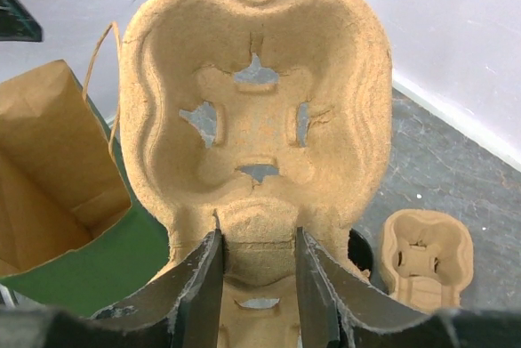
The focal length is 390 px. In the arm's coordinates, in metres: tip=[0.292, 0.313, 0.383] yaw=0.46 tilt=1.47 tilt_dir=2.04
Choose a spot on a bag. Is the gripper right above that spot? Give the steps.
Bag: at (34, 204)
Where the gripper would land: (259, 239)
Error right in the picture ~ -0.268 m
Error up in the picture ~ 0.156 m
Picture right, in the arm's axes = (cos(yaw), sin(yaw)) = (cos(0.46), sin(0.46)) = (0.896, 0.444)
Picture up, in the arm's axes = (-sin(yaw), cos(yaw)) = (-0.444, 0.896)
Move = error right * picture right + error up * picture up = -0.268 * (0.896, 0.444) + 0.156 * (-0.444, 0.896) = (-0.309, 0.021) m
Target = tip + move = (0.292, 0.313) + (-0.309, 0.021) = (-0.017, 0.334) m
Length of the move = sqrt((-0.309)**2 + 0.021**2) = 0.310 m
Lined up (within 0.02 m)? 0.310 >= 0.02, so no
